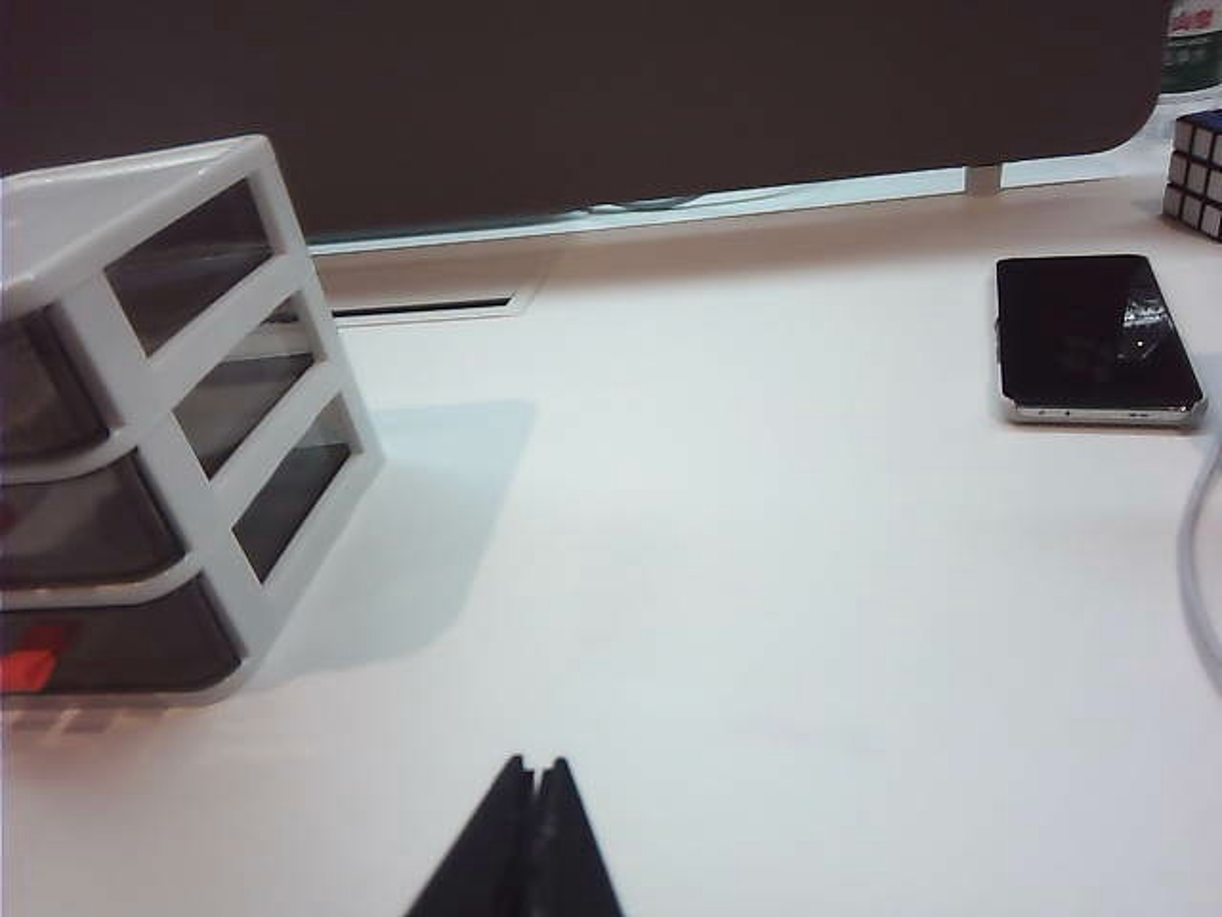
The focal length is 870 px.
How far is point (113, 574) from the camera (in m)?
0.288
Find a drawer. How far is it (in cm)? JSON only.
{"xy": [155, 423], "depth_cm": 27.7}
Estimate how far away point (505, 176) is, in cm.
66.0
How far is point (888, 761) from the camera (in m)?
0.253
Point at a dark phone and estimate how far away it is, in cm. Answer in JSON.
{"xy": [1093, 339], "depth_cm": 41.2}
